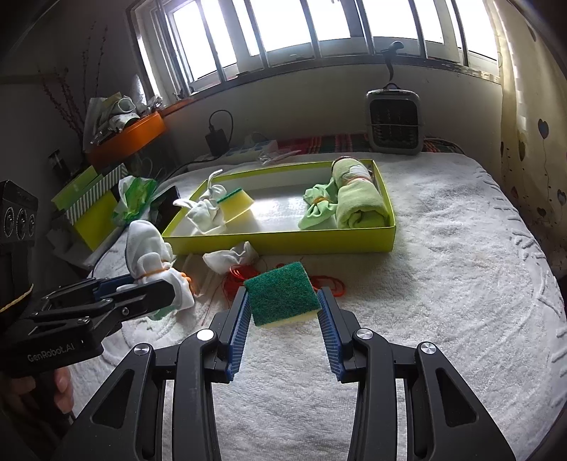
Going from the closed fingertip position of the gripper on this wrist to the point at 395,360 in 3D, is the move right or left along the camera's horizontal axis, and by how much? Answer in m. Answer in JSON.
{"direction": "right", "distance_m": 0.040}

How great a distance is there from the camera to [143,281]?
4.92 inches

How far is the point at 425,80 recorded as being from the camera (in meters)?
0.344

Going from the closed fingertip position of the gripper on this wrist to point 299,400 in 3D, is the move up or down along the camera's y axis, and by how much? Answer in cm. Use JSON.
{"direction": "down", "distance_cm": 7.8}

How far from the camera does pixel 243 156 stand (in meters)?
0.489

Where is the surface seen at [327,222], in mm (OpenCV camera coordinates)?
(52, -18, 243)

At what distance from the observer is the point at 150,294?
0.118 meters

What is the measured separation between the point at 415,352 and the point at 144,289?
0.483 feet

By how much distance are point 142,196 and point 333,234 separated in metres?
0.460

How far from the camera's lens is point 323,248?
21.0 centimetres

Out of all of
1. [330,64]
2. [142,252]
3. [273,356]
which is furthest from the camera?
[330,64]

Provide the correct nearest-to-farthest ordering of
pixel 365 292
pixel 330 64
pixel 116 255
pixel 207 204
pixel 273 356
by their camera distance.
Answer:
pixel 273 356 → pixel 365 292 → pixel 207 204 → pixel 116 255 → pixel 330 64

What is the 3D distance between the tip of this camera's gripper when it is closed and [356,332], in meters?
0.060

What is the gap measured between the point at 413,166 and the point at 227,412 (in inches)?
15.94

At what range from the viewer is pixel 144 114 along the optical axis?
1.603 feet

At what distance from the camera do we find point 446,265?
16.8 cm

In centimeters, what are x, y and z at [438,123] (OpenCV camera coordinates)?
(40.8, -29.8, 39.9)

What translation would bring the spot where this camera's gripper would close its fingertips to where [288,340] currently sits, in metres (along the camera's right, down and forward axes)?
(0.004, 0.046, 0.034)

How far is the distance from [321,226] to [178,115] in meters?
0.645

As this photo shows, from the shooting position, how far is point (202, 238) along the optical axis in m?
0.234

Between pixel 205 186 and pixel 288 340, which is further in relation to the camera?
pixel 205 186

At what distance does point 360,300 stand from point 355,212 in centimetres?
8.4

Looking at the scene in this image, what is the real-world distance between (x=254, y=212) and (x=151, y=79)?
691 mm

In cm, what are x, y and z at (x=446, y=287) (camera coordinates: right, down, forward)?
(14.9, 4.5, 15.3)

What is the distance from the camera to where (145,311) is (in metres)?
0.111

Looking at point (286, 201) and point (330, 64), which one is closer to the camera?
point (286, 201)

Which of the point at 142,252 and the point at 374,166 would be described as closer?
the point at 142,252
